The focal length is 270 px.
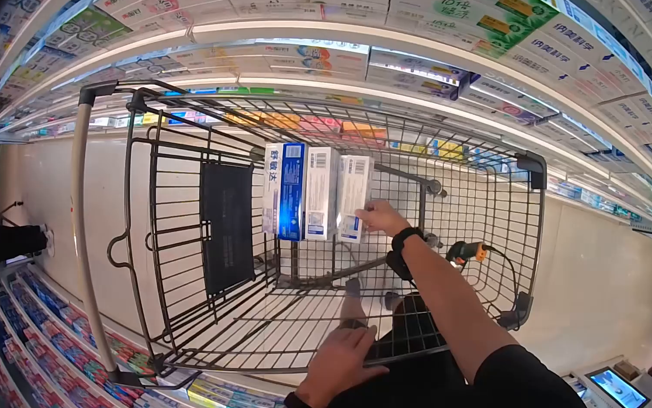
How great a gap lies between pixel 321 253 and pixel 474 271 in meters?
0.452

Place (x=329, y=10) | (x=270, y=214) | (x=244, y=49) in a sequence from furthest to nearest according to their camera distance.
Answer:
(x=270, y=214), (x=244, y=49), (x=329, y=10)

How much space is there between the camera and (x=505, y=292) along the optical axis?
506 millimetres

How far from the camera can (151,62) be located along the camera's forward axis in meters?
0.476

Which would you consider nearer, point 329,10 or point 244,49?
point 329,10

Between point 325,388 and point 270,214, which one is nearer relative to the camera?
point 325,388

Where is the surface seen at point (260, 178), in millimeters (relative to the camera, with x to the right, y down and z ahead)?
(-162, -63, 646)

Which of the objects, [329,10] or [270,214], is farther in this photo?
[270,214]

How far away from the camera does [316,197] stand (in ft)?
2.051

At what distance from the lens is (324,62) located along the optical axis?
1.550ft

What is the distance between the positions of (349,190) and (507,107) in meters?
0.412

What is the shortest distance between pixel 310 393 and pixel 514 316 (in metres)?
0.422

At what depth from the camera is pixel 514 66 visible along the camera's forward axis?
0.302m

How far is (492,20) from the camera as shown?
226 mm

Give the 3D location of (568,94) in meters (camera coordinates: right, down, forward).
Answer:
(0.422, -0.208, 0.295)

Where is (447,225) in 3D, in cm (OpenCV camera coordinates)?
(57.2, 9.6, 116.9)

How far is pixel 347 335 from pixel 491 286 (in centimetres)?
43.2

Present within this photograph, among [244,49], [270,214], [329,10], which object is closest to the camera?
[329,10]

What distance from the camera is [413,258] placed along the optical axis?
1.378ft

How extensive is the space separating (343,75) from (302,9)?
239 millimetres

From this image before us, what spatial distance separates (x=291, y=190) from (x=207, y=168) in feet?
0.679

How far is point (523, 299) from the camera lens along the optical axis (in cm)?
42.1

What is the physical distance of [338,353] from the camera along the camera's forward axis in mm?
364
